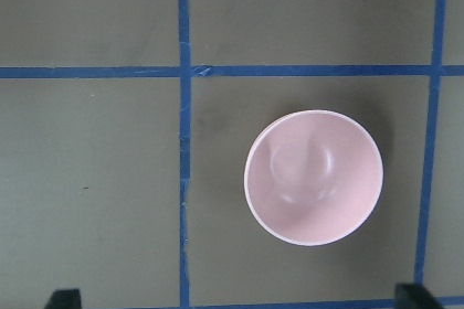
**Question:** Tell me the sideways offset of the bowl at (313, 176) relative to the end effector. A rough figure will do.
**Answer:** 4 in right

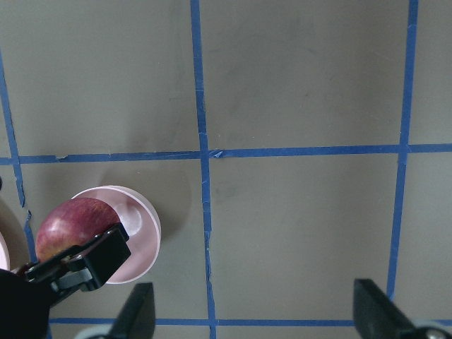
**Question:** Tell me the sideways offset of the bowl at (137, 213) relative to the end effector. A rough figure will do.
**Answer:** 5 in left

